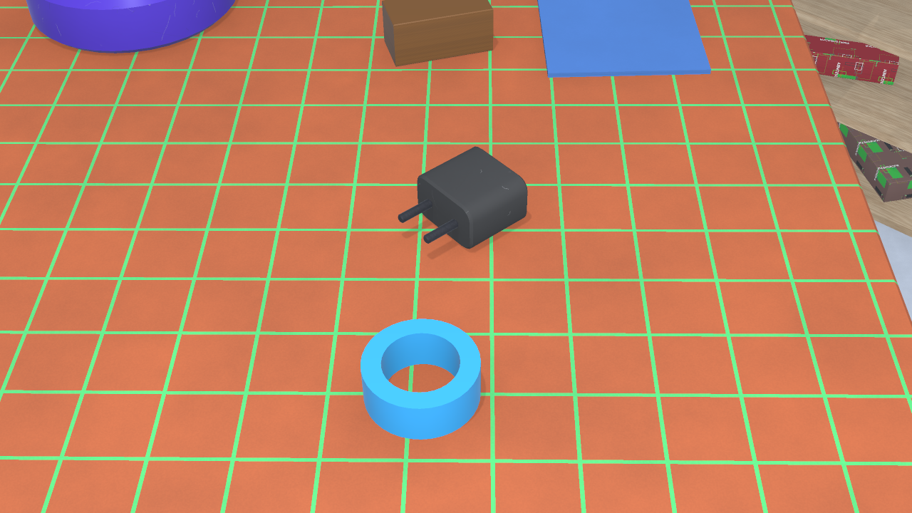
As the crow flies, the plug at pixel [469, 198] to the surface at [449, 415] is 11.7 centimeters.
From the viewpoint of this photo, the plug at pixel [469, 198] is 53.2 centimeters away.
Of the surface at [463, 377] and the surface at [90, 48], the one sitting further away is the surface at [90, 48].
The surface at [655, 16] lies at a distance from the block at pixel [436, 28] of about 13.6 centimeters.
The distance from the surface at [459, 169] to the surface at [645, 10] is 21.2 centimeters.
Of the surface at [459, 169] and the surface at [645, 10], the one nearer the lens is the surface at [459, 169].
